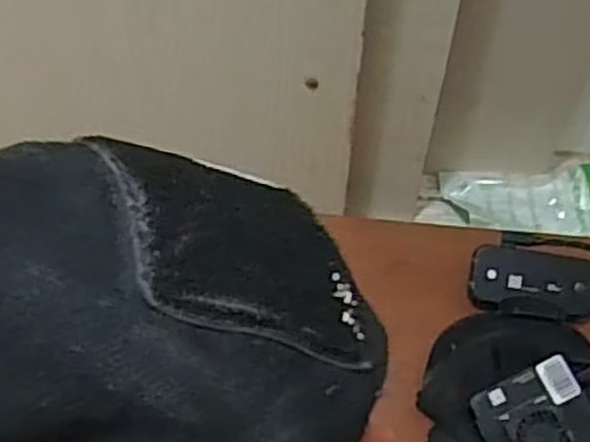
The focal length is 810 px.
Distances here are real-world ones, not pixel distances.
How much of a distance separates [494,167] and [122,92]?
1.253ft

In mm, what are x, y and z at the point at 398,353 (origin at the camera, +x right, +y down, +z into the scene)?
(85, 108, 654)

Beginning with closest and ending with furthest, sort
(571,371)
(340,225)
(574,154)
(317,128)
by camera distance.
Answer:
1. (571,371)
2. (317,128)
3. (340,225)
4. (574,154)

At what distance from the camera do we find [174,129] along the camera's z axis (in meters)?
0.646

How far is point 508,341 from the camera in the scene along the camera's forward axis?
61.4 cm

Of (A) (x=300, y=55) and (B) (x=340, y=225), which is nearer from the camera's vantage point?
(A) (x=300, y=55)

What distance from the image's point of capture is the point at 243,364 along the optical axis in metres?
0.125

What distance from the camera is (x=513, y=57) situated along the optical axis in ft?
2.265

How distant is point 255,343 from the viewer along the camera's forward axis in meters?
0.129

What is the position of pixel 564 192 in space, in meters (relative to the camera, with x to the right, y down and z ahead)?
(0.271, -0.028, 0.801)

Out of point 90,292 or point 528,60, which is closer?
point 90,292

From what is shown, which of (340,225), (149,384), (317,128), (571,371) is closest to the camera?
(149,384)

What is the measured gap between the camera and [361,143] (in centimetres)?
69.5

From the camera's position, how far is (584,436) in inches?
21.80

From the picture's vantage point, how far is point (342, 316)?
14.8 centimetres

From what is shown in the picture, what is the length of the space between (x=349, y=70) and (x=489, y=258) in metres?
0.205

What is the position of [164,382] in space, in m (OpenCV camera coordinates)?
(-0.018, 0.023, 0.115)

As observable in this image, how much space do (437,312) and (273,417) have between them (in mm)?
554

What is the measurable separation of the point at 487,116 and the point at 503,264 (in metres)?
0.158

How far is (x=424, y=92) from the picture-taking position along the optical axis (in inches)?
25.16

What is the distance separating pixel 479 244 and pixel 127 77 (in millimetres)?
314

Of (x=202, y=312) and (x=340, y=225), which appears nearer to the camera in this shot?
(x=202, y=312)

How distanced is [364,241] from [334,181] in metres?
0.059
